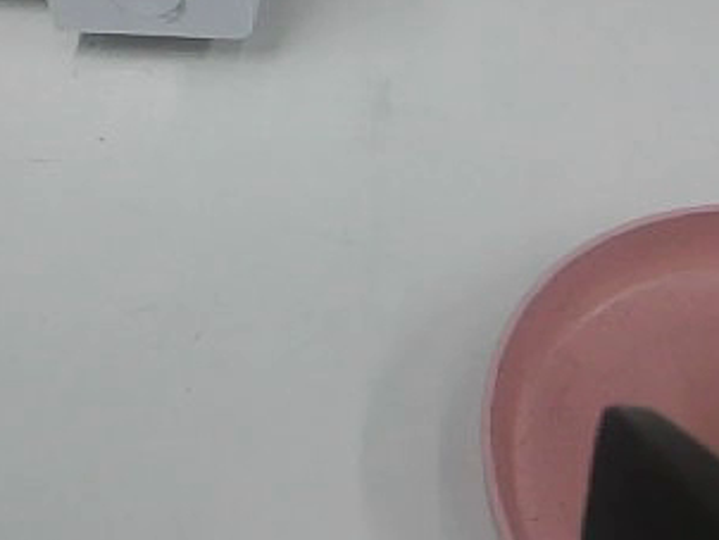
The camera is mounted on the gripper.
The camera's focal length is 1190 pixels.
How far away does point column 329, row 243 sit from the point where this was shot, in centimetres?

It's about 46 centimetres away.

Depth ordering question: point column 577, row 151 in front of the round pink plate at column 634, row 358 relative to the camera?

no

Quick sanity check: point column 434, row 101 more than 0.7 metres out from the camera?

no

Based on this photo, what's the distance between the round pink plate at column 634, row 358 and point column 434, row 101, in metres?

They're about 0.15 metres apart.

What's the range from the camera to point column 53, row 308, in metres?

It's roughly 0.44 metres from the lens.

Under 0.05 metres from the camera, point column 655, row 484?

no

